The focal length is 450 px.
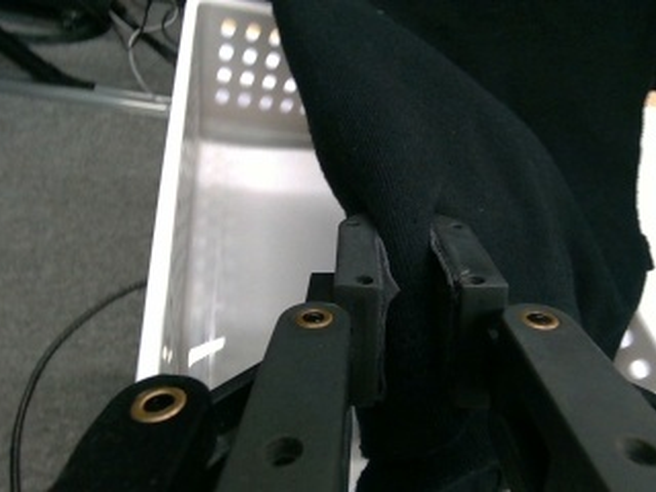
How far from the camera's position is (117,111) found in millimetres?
1238

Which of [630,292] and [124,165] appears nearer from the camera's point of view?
[630,292]

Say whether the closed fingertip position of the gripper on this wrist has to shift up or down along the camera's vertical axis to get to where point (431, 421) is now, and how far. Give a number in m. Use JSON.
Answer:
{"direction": "down", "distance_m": 0.031}

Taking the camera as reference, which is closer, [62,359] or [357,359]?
[357,359]

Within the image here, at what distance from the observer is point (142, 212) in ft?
3.493

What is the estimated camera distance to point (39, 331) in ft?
2.808

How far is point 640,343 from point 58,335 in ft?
3.058

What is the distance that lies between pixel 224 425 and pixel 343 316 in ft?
0.080

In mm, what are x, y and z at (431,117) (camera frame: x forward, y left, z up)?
(143, -34, 42)

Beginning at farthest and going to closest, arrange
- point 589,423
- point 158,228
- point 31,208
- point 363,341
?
point 31,208, point 158,228, point 363,341, point 589,423

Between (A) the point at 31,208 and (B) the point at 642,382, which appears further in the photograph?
(A) the point at 31,208

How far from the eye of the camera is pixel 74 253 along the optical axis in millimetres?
961

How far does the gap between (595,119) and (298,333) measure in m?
0.184

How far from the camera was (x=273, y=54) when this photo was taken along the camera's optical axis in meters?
0.297

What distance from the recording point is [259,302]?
243 millimetres

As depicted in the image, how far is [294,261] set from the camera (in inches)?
10.47

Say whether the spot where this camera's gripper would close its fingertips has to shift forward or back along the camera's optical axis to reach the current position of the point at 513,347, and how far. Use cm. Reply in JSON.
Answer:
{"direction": "back", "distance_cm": 4.4}

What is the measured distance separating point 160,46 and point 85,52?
0.218 metres

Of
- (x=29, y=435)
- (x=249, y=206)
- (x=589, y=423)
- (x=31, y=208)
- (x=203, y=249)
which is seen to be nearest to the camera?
(x=589, y=423)

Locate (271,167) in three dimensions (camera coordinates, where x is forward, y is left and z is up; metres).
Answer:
(0.312, 0.038, 0.055)

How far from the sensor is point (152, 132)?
4.019 ft

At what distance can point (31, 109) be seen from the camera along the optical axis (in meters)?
1.169

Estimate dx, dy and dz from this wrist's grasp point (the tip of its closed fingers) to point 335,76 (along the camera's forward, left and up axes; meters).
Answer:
(0.015, 0.018, 0.054)

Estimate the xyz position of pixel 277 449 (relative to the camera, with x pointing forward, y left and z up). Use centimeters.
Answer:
(5.1, 0.6, -2.3)

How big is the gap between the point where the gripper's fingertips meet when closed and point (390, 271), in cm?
1.3

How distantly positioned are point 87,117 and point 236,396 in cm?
132.8

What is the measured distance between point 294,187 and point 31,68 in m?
1.200
